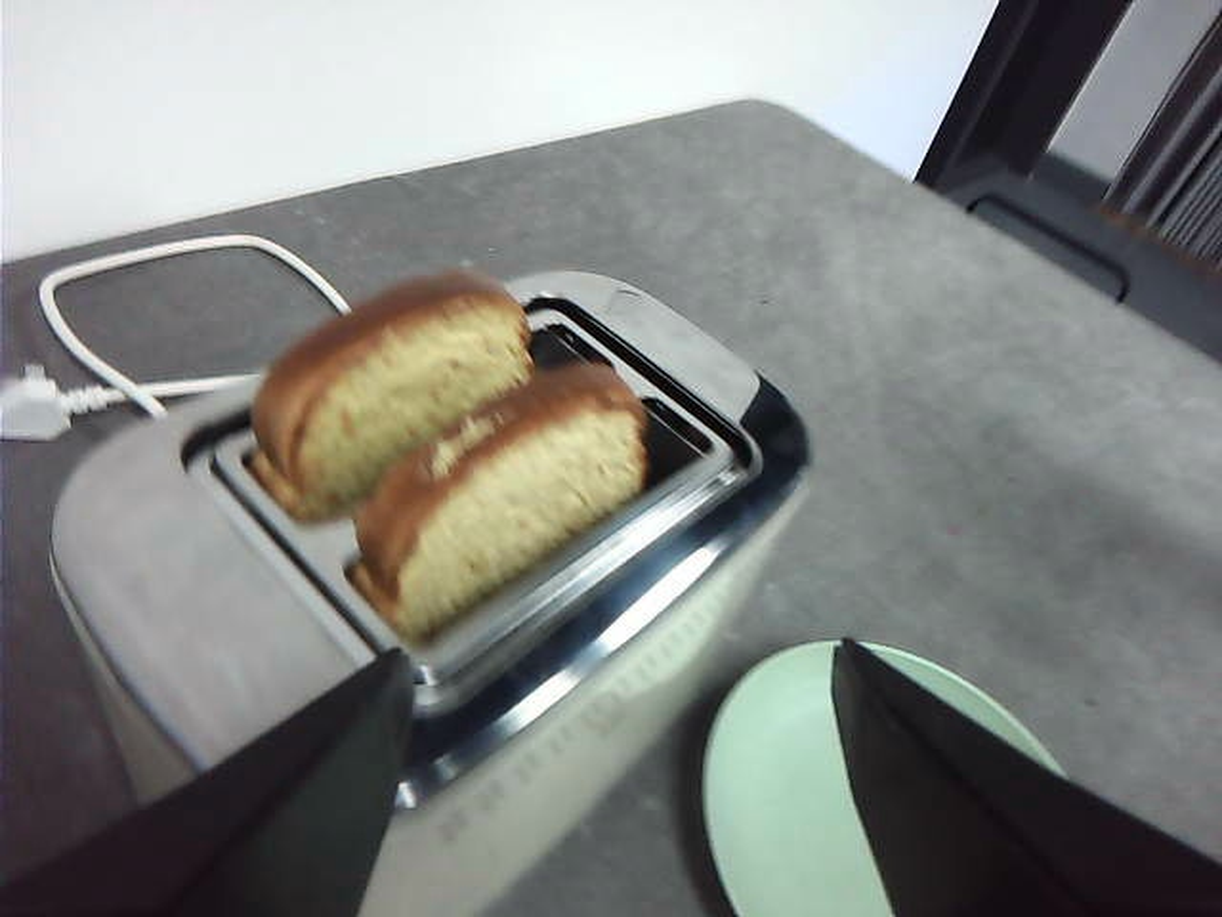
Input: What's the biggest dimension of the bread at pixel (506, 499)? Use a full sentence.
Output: The longest side of the bread at pixel (506, 499) is approximately 102 mm.
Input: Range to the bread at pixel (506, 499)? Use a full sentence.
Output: The bread at pixel (506, 499) sits 257 mm from the camera.
